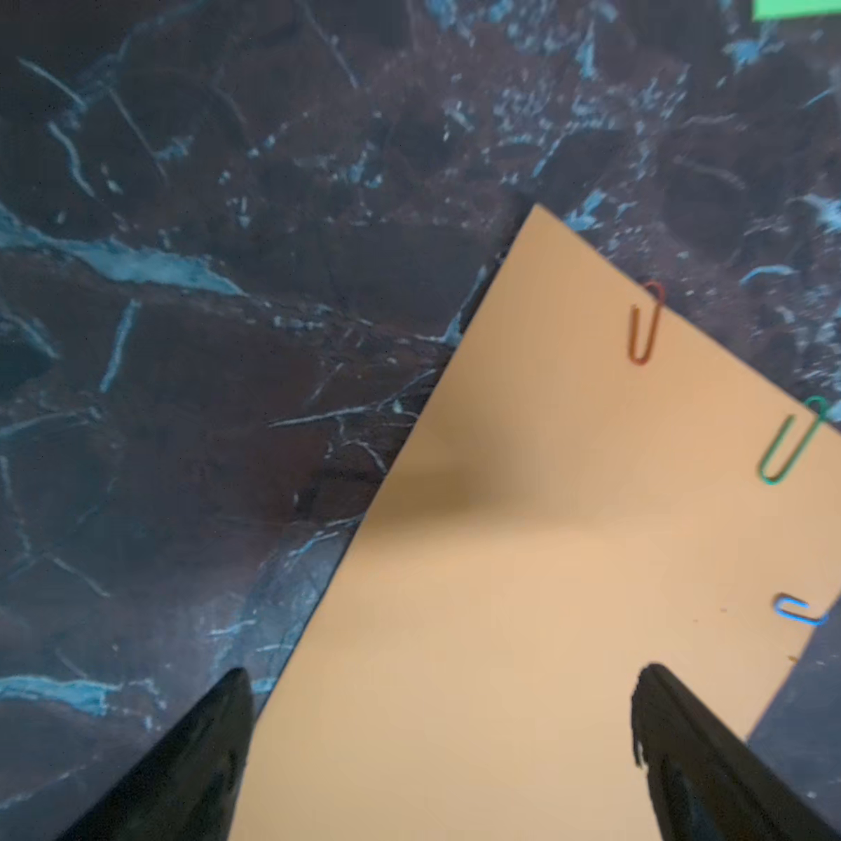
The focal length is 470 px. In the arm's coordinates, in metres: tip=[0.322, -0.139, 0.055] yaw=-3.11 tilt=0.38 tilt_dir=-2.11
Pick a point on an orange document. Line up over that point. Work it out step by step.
Orange document: at (539, 544)
Going straight down, the gripper lands at: (416, 588)
Error right in the picture ≈ 0.036 m
Error up in the picture ≈ 0.009 m
Picture right, in the arm's axes = (cos(yaw), sin(yaw)) = (cos(-3.11), sin(-3.11)) = (-1.000, -0.032)
Picture up, in the arm's axes = (-sin(yaw), cos(yaw)) = (0.032, -1.000)
Move = error right × picture right + error up × picture up = 0.036 × (-1.000, -0.032) + 0.009 × (0.032, -1.000) = (-0.036, -0.010) m
Target = tip + move = (0.322, -0.139) + (-0.036, -0.010) = (0.286, -0.149) m
Length of the move = √((-0.036)² + (-0.010)²) = 0.037 m
Lined up already (within 0.02 m)? 0.037 ≥ 0.02, so no
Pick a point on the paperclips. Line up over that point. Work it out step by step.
Paperclips: at (647, 324)
Going straight down, the gripper lands at: (416, 588)
Error right in the picture ≈ 0.065 m
Error up in the picture ≈ 0.068 m
Picture right, in the arm's axes = (cos(yaw), sin(yaw)) = (cos(-3.11), sin(-3.11)) = (-1.000, -0.032)
Picture up, in the arm's axes = (-sin(yaw), cos(yaw)) = (0.032, -1.000)
Move = error right × picture right + error up × picture up = 0.065 × (-1.000, -0.032) + 0.068 × (0.032, -1.000) = (-0.063, -0.070) m
Target = tip + move = (0.322, -0.139) + (-0.063, -0.070) = (0.259, -0.209) m
Length of the move = √((-0.063)² + (-0.070)²) = 0.094 m
Lined up already (within 0.02 m)? 0.094 ≥ 0.02, so no
